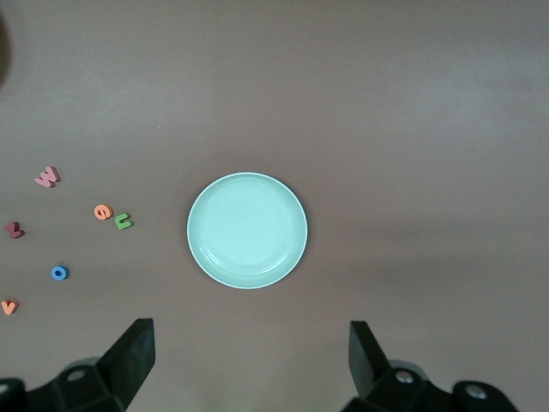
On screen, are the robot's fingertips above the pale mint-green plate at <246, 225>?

no

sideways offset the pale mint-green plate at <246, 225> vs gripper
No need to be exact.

4 centimetres to the left

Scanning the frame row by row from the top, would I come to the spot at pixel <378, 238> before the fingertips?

yes

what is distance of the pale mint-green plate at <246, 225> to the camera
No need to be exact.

57 centimetres

